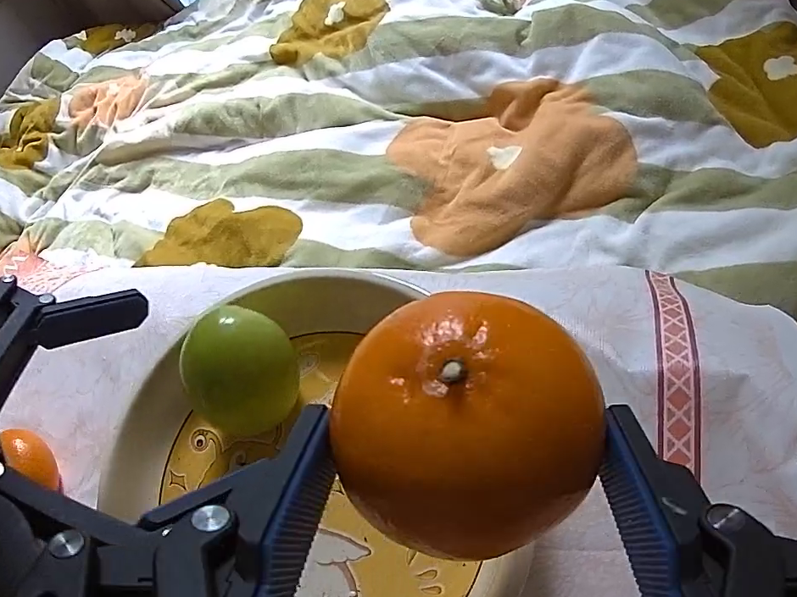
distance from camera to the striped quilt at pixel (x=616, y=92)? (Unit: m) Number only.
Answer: 0.533
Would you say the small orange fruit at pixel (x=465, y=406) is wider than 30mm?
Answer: Yes.
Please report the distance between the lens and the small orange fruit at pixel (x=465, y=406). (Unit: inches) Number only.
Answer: 3.6
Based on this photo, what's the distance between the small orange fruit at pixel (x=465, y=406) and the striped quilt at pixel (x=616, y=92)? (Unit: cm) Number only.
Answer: 52.7
